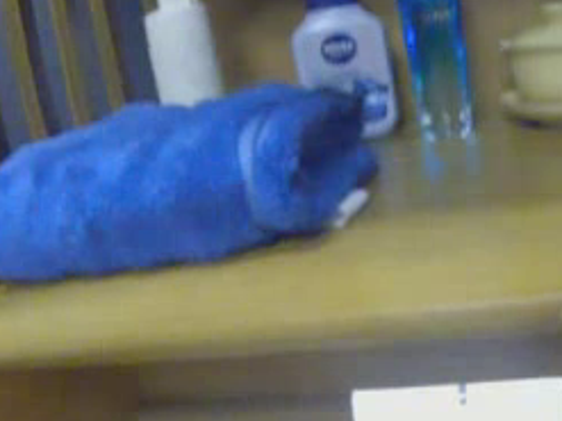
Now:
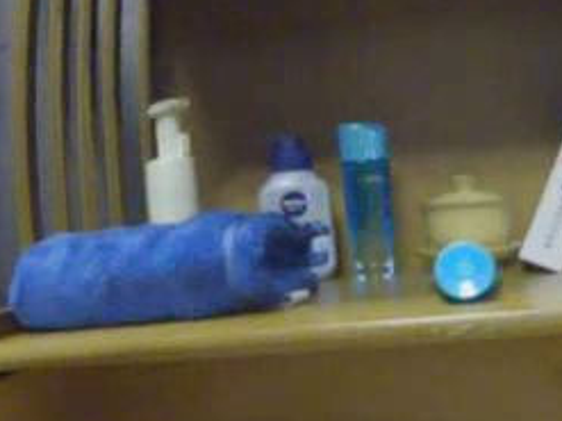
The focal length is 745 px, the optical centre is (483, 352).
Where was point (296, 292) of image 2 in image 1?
[348, 200]
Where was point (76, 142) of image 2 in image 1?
[44, 12]
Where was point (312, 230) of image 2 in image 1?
[364, 88]
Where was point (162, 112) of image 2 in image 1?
out of view
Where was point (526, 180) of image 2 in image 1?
out of view
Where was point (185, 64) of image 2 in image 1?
out of view
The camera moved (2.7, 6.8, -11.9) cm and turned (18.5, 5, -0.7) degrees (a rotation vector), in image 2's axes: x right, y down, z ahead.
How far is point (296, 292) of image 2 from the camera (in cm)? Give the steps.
Match in image 1: (348, 200)
Lens distortion: too large to triangulate
Estimated depth ~ 44.7 cm
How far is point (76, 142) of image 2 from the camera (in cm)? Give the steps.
Match in image 1: (44, 12)
Lens distortion: too large to triangulate
Estimated depth ~ 47.1 cm
